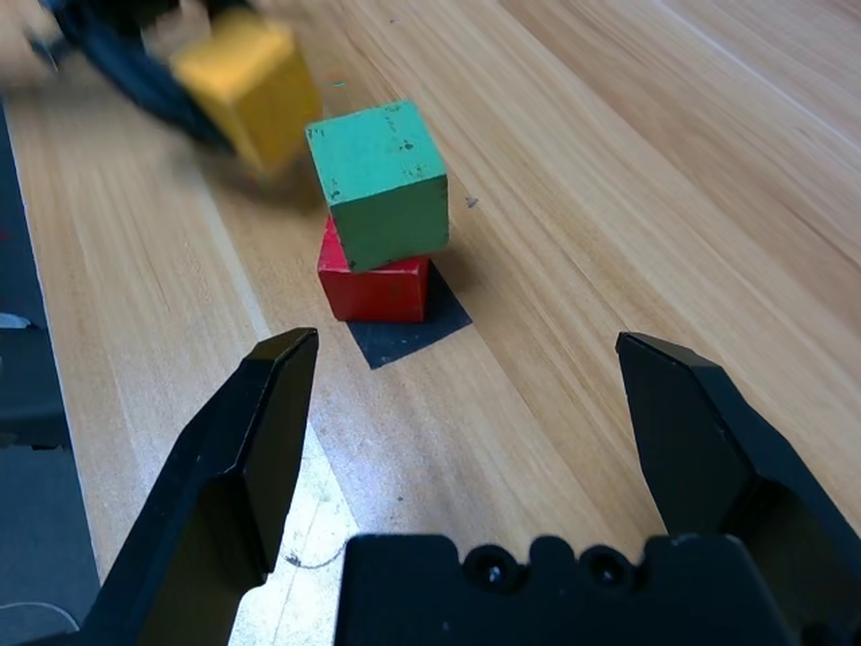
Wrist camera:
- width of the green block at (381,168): 1.6 in.
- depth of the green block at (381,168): 7.1 in.
